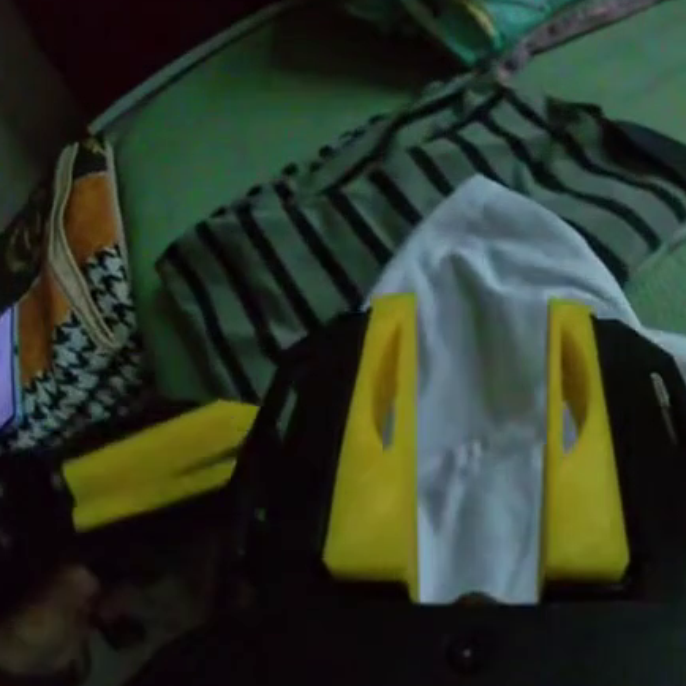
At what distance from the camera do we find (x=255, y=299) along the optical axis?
1.080 ft

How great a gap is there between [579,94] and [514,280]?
0.864ft

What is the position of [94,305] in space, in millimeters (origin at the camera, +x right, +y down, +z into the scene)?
(-271, -35, 457)

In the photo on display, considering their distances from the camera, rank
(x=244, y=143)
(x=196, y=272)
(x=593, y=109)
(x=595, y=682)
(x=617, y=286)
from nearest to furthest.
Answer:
(x=595, y=682) < (x=617, y=286) < (x=593, y=109) < (x=196, y=272) < (x=244, y=143)

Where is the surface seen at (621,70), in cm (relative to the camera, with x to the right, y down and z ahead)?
(27.3, -29.2, 34.5)

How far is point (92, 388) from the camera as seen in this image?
455mm

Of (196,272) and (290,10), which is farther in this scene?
(290,10)

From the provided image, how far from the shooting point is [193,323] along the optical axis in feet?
1.132

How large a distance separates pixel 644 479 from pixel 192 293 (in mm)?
345

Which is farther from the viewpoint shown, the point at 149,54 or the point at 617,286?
the point at 149,54

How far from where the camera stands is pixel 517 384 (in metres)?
0.235

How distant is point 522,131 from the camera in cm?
29.4

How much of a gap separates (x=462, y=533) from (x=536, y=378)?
0.099 metres

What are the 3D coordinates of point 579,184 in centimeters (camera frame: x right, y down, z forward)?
(15.9, -11.2, 26.4)

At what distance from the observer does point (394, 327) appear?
0.102 metres

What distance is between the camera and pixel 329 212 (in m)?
0.322

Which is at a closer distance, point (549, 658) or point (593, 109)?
point (549, 658)

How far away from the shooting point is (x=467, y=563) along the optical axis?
228mm

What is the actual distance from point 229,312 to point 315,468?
10.67 inches

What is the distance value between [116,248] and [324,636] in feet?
1.652

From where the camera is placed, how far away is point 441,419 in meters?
0.249

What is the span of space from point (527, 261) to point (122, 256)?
0.419 meters

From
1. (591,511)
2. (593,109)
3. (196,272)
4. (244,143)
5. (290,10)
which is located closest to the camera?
(591,511)
